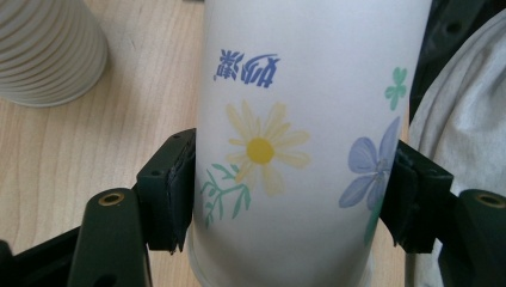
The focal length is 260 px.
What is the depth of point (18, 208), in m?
0.145
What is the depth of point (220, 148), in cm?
6.6
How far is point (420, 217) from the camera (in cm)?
6.8
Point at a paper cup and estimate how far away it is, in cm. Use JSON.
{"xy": [309, 62], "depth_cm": 5.5}
